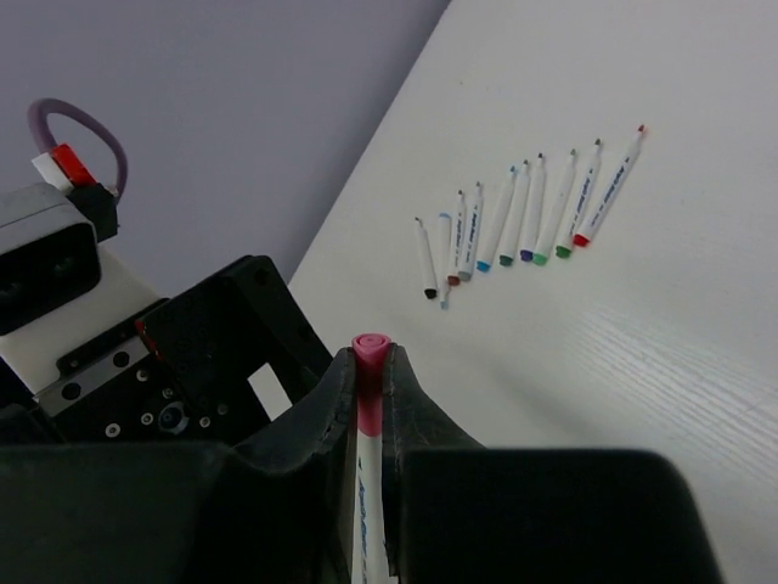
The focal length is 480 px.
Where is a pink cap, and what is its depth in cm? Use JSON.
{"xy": [371, 346], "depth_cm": 13.6}
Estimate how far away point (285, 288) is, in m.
0.227
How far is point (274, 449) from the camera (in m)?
0.074
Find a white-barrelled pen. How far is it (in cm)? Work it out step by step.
Position in the image: (552, 222)
Edge pixels: (537, 265), (575, 151)
Size in the image = sqrt((575 - 537)^2 + (265 - 151)^2) = 120 px
Real size: about 11.2 cm
Distance from the camera = focal length * real size / size in the image = 480 * 11.2 / 120 = 44.8 cm
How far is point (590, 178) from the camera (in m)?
0.413
